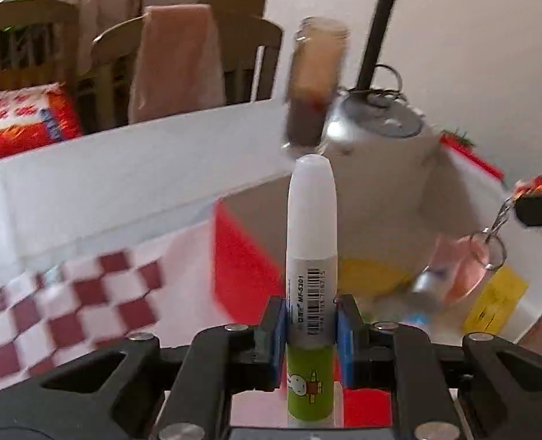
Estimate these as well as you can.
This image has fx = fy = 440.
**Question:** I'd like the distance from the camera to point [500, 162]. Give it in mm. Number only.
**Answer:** 677

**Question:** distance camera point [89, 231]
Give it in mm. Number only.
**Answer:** 416

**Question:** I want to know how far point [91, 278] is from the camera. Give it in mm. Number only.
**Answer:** 364

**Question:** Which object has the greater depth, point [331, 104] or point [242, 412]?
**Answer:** point [331, 104]

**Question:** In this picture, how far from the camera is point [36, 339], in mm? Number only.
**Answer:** 307

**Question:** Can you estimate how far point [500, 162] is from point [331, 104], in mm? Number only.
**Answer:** 361

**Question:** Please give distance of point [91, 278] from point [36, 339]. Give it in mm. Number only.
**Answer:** 78

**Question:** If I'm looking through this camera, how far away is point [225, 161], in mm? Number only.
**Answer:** 531

